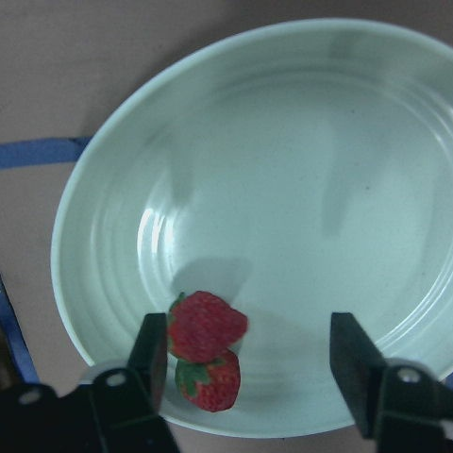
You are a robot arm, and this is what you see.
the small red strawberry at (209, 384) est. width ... 2.9 cm
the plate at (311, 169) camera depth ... 17.8 cm
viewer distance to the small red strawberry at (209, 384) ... 20.4 cm
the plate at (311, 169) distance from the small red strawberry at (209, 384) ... 10.8 cm
